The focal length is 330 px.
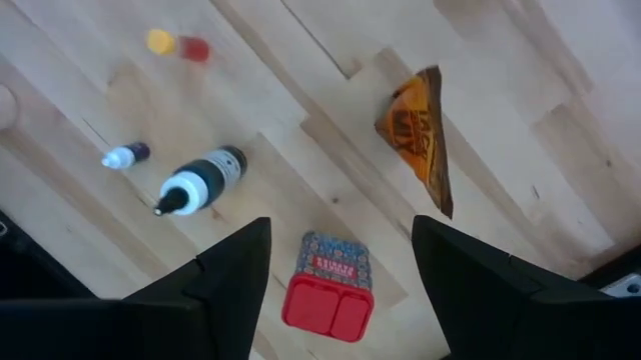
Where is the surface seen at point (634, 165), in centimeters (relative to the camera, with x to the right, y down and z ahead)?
(26.1, -1.0, 26.6)

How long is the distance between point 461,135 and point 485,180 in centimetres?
4.6

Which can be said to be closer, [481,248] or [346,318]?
[481,248]

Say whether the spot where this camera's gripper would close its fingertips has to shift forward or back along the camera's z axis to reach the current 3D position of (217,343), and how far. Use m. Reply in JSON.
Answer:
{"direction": "back", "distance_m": 0.046}

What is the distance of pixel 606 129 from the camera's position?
0.261m

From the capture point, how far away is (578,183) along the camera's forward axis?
0.275 meters

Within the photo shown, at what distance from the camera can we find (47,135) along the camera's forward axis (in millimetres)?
317

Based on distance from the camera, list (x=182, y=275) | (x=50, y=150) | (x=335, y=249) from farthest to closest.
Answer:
1. (x=50, y=150)
2. (x=335, y=249)
3. (x=182, y=275)

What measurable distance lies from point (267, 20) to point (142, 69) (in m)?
0.122

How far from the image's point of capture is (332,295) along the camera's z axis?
23.9 centimetres

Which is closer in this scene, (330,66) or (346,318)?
(346,318)

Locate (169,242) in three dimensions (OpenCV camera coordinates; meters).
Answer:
(-0.155, 0.068, 0.337)

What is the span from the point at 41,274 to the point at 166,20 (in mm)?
313

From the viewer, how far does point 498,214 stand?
0.953ft

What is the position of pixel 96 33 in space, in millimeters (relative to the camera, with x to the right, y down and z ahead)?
(-197, -127, 285)

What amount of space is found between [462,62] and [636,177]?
17.7 centimetres

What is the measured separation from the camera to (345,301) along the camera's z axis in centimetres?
24.0

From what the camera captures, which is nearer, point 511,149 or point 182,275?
point 182,275

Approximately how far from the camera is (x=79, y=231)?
34.4 cm

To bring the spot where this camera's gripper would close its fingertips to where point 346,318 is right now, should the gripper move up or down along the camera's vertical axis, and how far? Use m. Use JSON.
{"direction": "down", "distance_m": 0.088}

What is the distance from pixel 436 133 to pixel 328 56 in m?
0.134

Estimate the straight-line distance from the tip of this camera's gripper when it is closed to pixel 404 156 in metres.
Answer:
0.145

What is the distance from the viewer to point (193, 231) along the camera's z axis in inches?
12.99

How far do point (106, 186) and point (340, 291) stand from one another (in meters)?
0.257

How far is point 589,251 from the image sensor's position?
11.44 inches

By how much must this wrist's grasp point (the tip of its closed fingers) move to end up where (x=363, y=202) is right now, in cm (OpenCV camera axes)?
(3.0, 0.5, 19.3)

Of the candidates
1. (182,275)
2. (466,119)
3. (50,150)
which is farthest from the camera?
(50,150)
